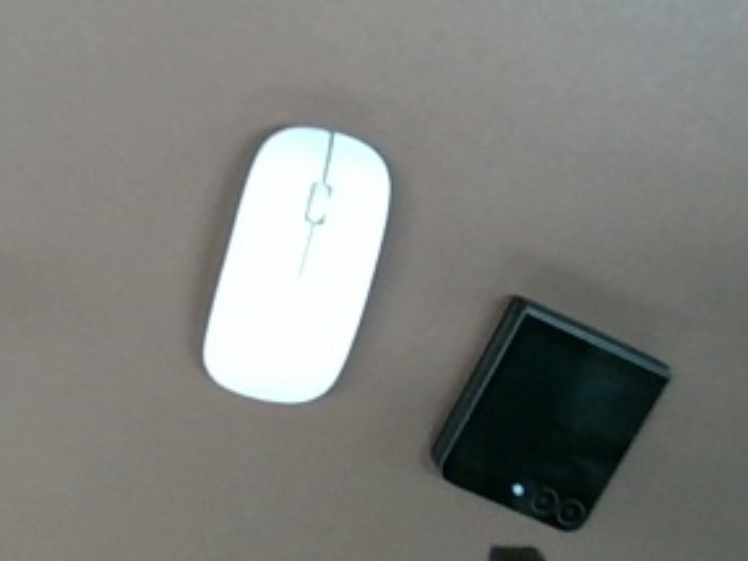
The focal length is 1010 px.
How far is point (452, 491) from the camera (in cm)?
43.2
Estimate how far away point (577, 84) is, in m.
0.402
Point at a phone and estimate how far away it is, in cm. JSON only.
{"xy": [551, 413], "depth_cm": 41.1}
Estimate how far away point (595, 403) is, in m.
0.411
